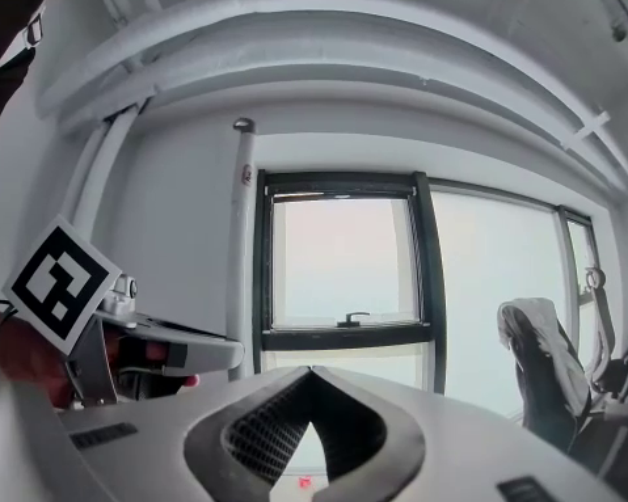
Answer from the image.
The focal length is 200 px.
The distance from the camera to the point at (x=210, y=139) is 32.1 inches.
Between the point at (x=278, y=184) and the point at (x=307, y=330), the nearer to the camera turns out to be the point at (x=307, y=330).
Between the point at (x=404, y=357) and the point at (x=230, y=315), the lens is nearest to the point at (x=230, y=315).
